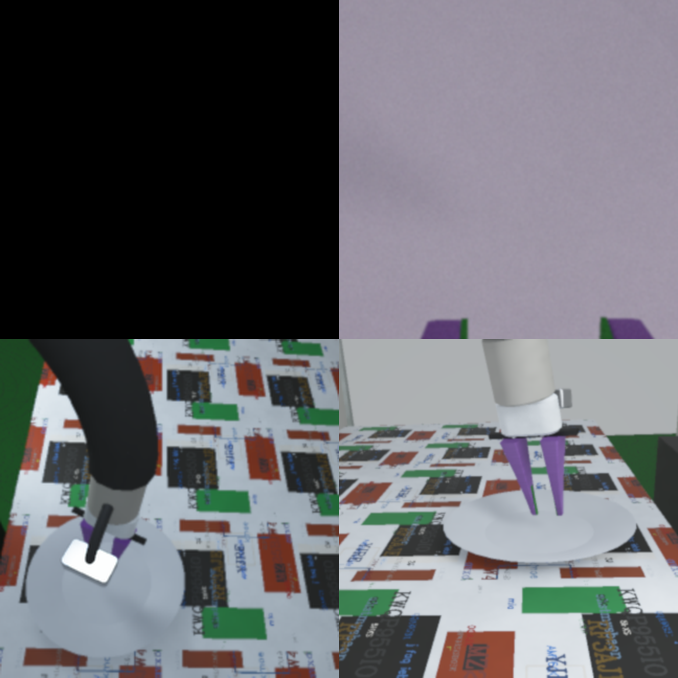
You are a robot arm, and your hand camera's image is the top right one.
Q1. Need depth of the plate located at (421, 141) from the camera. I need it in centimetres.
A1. 14.1

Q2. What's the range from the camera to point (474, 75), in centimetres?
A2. 14.1

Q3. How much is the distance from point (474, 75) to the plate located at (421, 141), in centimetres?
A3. 1.9

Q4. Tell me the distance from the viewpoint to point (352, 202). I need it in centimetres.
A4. 14.2

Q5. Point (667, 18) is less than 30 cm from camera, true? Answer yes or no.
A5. yes

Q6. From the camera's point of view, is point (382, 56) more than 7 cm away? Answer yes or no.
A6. yes

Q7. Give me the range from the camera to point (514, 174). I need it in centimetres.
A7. 14.5

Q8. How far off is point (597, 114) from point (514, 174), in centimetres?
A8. 2.3

